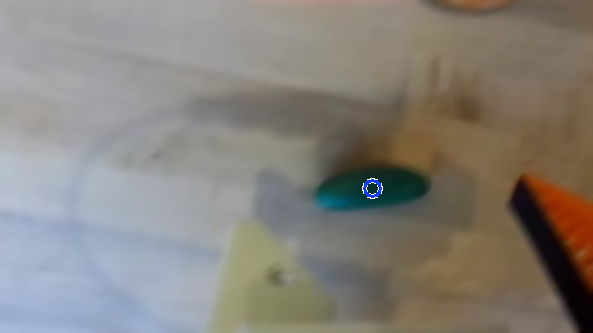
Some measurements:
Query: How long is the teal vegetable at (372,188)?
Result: 0.090 metres
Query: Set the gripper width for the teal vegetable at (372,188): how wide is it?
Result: 0.033 metres
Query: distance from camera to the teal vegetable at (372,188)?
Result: 0.291 metres
